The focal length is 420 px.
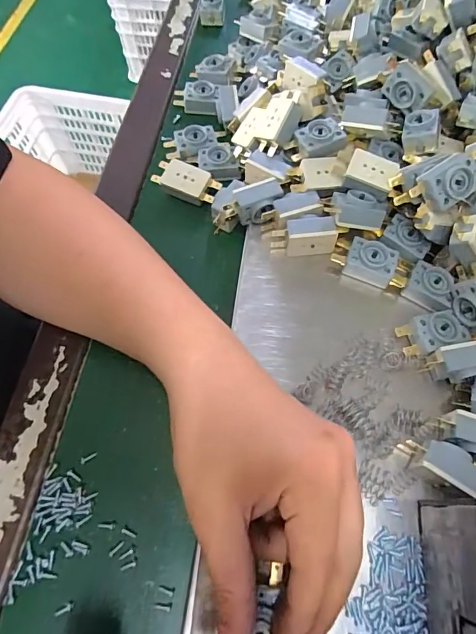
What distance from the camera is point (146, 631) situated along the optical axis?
0.260 m

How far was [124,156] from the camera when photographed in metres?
0.432

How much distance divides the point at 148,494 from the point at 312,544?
0.137 metres

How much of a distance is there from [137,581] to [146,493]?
0.045m

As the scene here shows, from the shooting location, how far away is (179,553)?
10.78 inches

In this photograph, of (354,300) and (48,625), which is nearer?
(48,625)

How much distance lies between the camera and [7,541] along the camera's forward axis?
28.0 cm

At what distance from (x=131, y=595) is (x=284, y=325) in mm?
180

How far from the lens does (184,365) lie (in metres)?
0.222

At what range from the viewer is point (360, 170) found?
0.304 metres

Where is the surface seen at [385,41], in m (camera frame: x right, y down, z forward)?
(0.140, -0.262, 0.363)

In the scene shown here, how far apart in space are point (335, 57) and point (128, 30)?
4.705 ft

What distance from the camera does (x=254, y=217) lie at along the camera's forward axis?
1.064ft

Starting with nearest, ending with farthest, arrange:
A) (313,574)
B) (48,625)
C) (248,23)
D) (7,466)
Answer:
(313,574)
(48,625)
(7,466)
(248,23)

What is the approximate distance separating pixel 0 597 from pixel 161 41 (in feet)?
1.671

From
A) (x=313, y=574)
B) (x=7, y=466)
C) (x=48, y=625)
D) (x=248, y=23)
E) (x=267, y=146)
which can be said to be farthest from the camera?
(x=248, y=23)

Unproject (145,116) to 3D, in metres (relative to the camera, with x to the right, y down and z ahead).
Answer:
(-0.094, -0.208, 0.429)

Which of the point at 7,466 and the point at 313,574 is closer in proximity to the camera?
the point at 313,574

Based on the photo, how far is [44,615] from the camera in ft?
0.870

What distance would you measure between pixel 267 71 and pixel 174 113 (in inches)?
4.04

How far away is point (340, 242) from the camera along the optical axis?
1.046 ft

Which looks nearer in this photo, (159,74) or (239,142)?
(239,142)

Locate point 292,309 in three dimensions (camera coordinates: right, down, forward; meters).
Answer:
(0.041, -0.006, 0.307)
